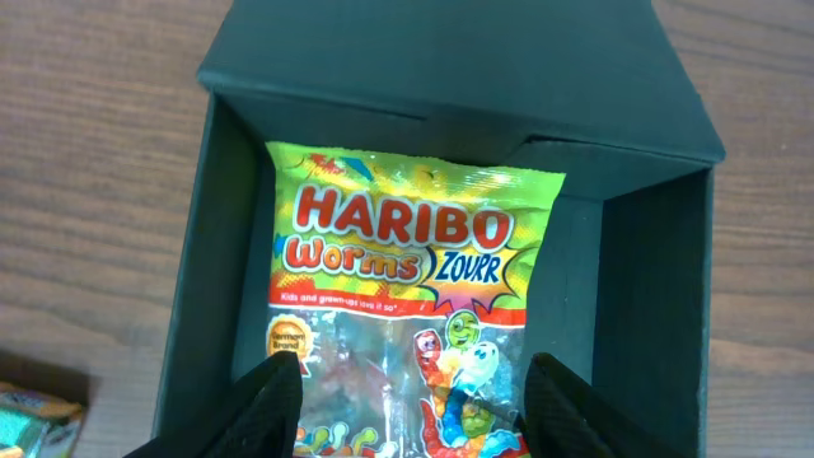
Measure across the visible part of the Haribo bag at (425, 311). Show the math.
Real span ~ 12.5 cm
Edge pixels: (270, 297), (524, 320)
Apparent span = sqrt((524 - 270)**2 + (320 - 297)**2) = 255 px
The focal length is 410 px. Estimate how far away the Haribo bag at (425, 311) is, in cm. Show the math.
Depth = focal length * real span / apparent span = 410 * 12.5 / 255 = 20.1 cm
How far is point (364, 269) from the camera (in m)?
0.195
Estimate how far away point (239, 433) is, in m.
0.064
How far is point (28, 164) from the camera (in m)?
0.206
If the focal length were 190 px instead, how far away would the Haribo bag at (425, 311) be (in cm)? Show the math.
Depth = focal length * real span / apparent span = 190 * 12.5 / 255 = 9.3 cm
